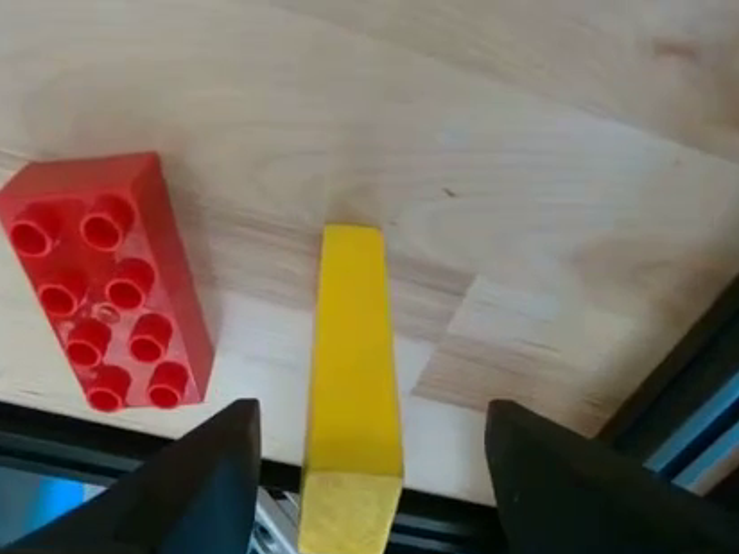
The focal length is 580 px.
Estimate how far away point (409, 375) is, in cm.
17.6
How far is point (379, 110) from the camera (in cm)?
12.8
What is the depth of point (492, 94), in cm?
12.5
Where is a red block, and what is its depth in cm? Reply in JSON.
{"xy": [85, 214], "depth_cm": 12.1}
